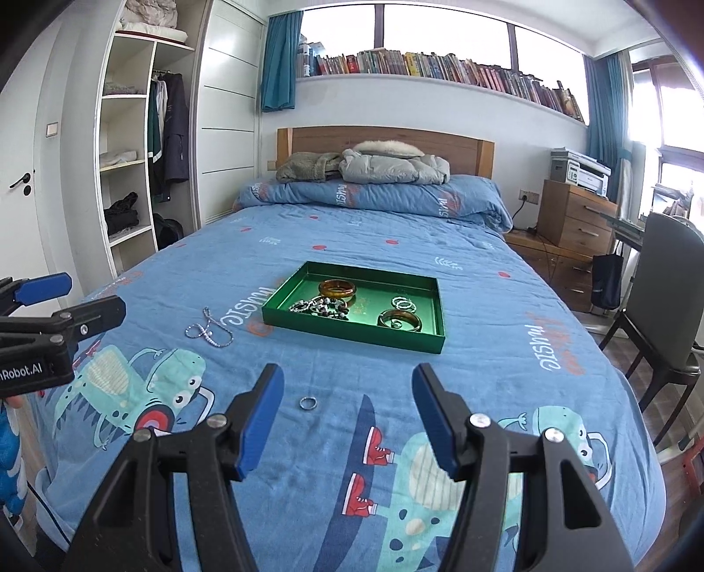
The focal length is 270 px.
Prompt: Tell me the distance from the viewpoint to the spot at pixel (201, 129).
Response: 122.4 cm

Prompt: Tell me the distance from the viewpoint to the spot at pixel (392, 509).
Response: 19.6 cm

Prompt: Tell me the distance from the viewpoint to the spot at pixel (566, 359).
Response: 36.5 cm

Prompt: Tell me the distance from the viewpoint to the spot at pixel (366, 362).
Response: 37.1 cm

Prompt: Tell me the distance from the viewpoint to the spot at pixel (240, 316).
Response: 46.1 cm

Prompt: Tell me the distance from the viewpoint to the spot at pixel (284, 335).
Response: 42.4 cm

